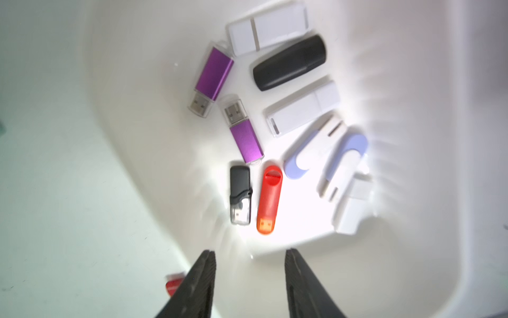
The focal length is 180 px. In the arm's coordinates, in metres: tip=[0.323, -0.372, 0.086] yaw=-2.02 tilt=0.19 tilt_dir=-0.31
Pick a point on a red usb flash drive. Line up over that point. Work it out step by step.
Red usb flash drive: at (272, 176)
Going straight down, the gripper lands at: (254, 191)
Error right in the picture ~ 0.017 m
Error up in the picture ~ 0.016 m
Picture right, in the arm's axes = (cos(yaw), sin(yaw)) = (cos(-2.02), sin(-2.02)) = (-0.434, -0.901)
Picture up, in the arm's axes = (-sin(yaw), cos(yaw)) = (0.901, -0.434)
Move = error right * picture right + error up * picture up = 0.017 * (-0.434, -0.901) + 0.016 * (0.901, -0.434) = (0.007, -0.022) m
Target = tip + move = (0.323, -0.372) + (0.007, -0.022) = (0.330, -0.394) m
Distance to move = sqrt(0.007**2 + (-0.022)**2) = 0.023 m
Already lined up (within 0.02 m)? 0.023 >= 0.02, so no
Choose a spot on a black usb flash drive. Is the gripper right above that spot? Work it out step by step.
Black usb flash drive: at (304, 55)
Going straight down, the gripper lands at: (254, 191)
Error right in the picture ~ 0.035 m
Error up in the picture ~ 0.104 m
Picture right, in the arm's axes = (cos(yaw), sin(yaw)) = (cos(-2.02), sin(-2.02)) = (-0.434, -0.901)
Picture up, in the arm's axes = (-sin(yaw), cos(yaw)) = (0.901, -0.434)
Move = error right * picture right + error up * picture up = 0.035 * (-0.434, -0.901) + 0.104 * (0.901, -0.434) = (0.079, -0.077) m
Target = tip + move = (0.323, -0.372) + (0.079, -0.077) = (0.402, -0.449) m
Distance to move = sqrt(0.079**2 + (-0.077)**2) = 0.110 m
Lined up (within 0.02 m)? 0.110 >= 0.02, so no
